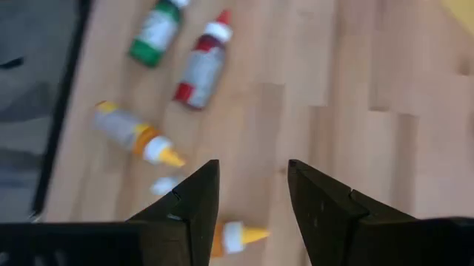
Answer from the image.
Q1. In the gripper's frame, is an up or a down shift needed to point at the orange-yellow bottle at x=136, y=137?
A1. You'd move down.

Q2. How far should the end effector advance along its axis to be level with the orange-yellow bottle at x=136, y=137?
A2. 13.9 cm ahead.

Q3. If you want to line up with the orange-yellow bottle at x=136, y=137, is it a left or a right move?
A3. Going by the photo, left.

